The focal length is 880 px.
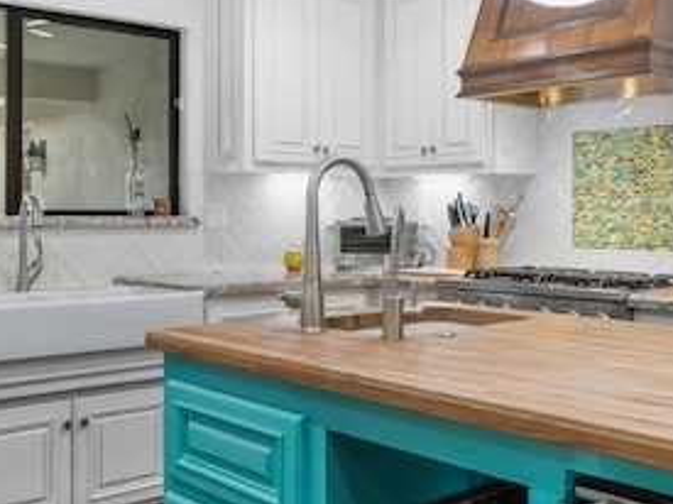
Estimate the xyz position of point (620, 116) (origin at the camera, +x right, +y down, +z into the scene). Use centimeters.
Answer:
(132, -63, 397)

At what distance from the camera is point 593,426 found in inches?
44.9

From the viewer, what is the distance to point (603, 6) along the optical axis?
342cm

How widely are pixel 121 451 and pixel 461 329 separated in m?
1.83

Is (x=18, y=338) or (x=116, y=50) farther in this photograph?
(x=116, y=50)

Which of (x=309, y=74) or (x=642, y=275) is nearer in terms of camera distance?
(x=642, y=275)

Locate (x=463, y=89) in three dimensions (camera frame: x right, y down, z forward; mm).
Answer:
(588, -750, 3985)

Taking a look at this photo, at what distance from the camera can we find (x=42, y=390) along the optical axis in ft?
10.8

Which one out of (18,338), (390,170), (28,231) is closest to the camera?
(18,338)

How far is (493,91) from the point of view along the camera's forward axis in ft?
12.6

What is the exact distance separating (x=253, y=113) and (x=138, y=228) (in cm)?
77

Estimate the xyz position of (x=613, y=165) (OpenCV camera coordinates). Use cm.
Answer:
(130, -41, 401)

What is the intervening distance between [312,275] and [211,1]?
2864 mm

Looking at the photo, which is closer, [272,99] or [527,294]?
[527,294]

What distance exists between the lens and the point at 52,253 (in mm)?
4049

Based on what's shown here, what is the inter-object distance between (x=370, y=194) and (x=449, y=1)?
272cm

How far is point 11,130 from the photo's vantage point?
403 cm

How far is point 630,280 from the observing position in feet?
11.2

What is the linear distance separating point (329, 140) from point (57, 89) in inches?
51.9

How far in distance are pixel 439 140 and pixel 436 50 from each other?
0.47 m

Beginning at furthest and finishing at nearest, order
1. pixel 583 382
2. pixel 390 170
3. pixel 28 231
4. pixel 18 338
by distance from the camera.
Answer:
pixel 390 170 > pixel 28 231 > pixel 18 338 > pixel 583 382

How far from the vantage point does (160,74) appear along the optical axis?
14.8 feet

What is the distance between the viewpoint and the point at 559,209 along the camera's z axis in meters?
4.28
